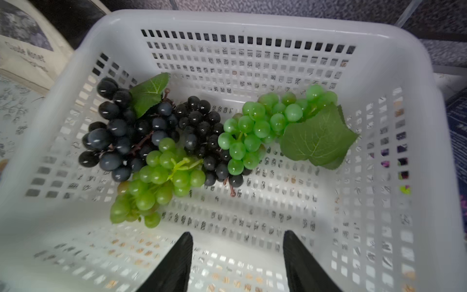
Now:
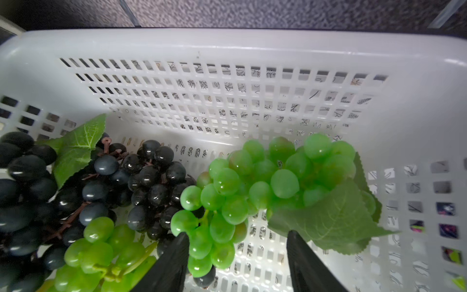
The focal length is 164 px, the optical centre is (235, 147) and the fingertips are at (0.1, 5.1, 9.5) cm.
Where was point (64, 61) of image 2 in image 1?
[143, 32]
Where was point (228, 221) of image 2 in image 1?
[257, 135]
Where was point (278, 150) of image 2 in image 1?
[288, 99]
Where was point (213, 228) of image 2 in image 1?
[247, 141]
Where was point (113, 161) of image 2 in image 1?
[170, 106]
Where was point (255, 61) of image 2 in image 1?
[279, 35]
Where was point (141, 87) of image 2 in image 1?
[193, 54]
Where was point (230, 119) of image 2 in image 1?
[254, 82]
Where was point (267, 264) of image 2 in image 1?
[276, 183]
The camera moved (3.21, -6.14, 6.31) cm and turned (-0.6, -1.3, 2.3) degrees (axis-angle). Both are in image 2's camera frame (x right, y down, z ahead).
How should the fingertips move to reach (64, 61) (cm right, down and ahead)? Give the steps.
In image 1: (143, 32)
Lens distortion: small
With the camera's turn undone = (143, 32) rotated by (0.6, 1.3, -2.3) degrees = (143, 35)
Parallax in x = 143 − 64 = 79 px
Pixels from centre = 143 − 235 = -92 px
Depth = (focal length × move right − pixels from centre × move ahead) ÷ parallax = (164 × 3.21 − (-92) × 6.31) ÷ 79 = (526.44 − (-580.52)) ÷ 79 = 1106.96 ÷ 79 = 14.0 cm
Right of the camera ≈ -14.7 cm
Down from the camera ≈ -6.9 cm
From the fingertips = (right, down, depth) − fingertips = (-14.7, -6.9, 14.0) − (0.1, 5.1, 9.5) = (-14.8, -12.0, 4.5) cm
Between the fingers? no
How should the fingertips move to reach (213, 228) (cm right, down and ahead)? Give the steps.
In image 1: (247, 141)
Lens distortion: small
With the camera's turn undone = (247, 141) rotated by (0.6, 1.3, -2.3) degrees = (250, 139)
Parallax in y = 139 − 228 = -89 px
Pixels from centre = 139 − 147 = -8 px
Depth = (focal length × move down − pixels from centre × move ahead) ÷ parallax = (164 × (-6.14) − (-8) × 6.31) ÷ (-89) = (-1006.96 − (-50.48)) ÷ (-89) = -956.48 ÷ (-89) = 10.7 cm
Right of the camera ≈ -1.4 cm
Down from the camera ≈ 5.0 cm
From the fingertips = (right, down, depth) − fingertips = (-1.4, 5.0, 10.7) − (0.1, 5.1, 9.5) = (-1.5, -0.1, 1.2) cm
Between the fingers? maybe
